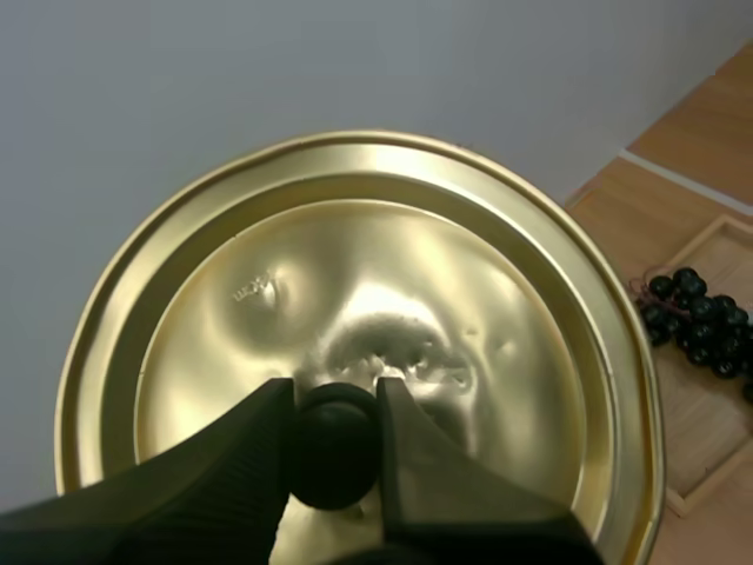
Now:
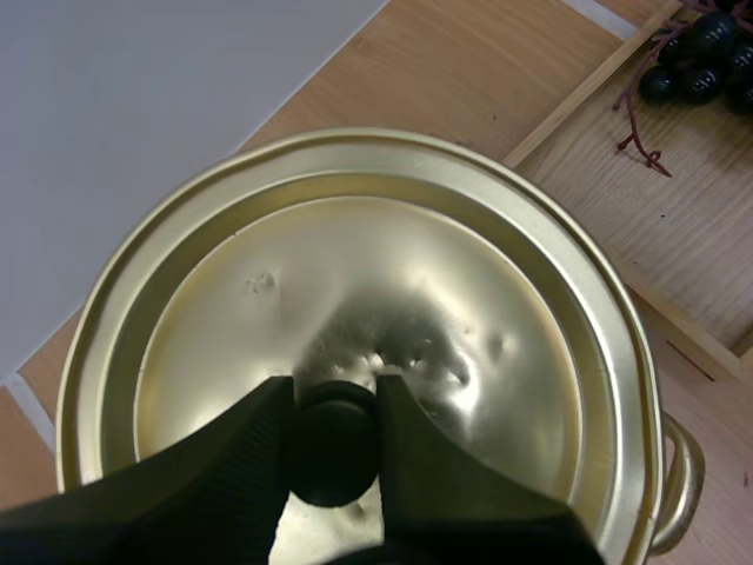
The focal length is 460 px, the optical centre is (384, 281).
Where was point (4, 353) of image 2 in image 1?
hidden
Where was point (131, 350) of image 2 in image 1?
moved
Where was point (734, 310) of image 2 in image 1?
[688, 471]
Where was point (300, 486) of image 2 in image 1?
on the gripper
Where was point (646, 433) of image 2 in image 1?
moved
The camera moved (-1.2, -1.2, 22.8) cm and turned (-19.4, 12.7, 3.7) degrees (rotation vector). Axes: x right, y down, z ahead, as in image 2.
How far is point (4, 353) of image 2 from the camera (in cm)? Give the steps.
In image 1: hidden, so can't triangulate
Estimated depth ≈ 31.6 cm
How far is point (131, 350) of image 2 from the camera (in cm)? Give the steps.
In image 1: it moved, so can't triangulate
Estimated depth ≈ 14.0 cm
